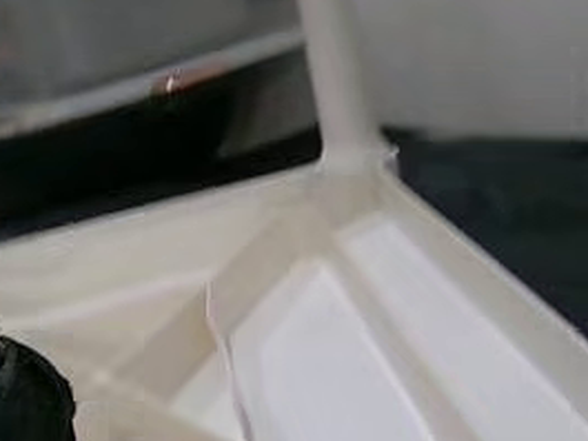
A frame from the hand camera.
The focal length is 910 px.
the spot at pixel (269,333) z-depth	405 mm
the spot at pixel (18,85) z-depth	743 mm
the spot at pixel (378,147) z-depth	601 mm
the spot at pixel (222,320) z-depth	417 mm
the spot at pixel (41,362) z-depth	99 mm
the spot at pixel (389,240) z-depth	476 mm
